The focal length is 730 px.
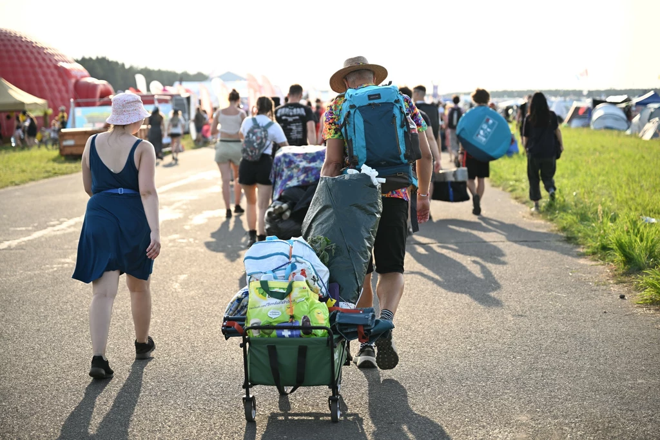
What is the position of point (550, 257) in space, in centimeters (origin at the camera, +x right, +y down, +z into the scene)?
(248, 42, 819)

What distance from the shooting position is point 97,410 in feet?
13.6

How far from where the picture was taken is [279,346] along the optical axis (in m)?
3.70

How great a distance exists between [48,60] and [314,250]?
47.4m

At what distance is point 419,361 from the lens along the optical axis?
490cm

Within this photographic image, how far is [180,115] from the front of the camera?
89.7ft

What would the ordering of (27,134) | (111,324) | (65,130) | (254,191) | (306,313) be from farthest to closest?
(27,134) → (65,130) → (254,191) → (111,324) → (306,313)

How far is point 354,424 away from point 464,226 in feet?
23.0

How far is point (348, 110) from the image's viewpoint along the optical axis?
4477 millimetres

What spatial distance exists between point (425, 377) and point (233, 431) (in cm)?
135

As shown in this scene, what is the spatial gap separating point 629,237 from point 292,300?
501 centimetres

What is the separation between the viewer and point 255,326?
367 cm

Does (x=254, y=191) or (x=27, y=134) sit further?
(x=27, y=134)

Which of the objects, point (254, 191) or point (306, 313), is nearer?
point (306, 313)

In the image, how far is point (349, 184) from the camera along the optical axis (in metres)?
4.35

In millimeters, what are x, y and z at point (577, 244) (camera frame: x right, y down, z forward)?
(3010, 301, 8859)

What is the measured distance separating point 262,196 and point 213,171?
12.0 meters

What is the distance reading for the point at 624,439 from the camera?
3555 millimetres

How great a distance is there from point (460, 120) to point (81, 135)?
16490 millimetres

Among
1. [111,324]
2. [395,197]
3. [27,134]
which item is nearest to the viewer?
[395,197]

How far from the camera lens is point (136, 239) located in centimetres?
475

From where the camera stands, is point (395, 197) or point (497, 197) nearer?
point (395, 197)

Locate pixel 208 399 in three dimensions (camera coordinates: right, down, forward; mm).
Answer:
(-713, 1054, 4281)
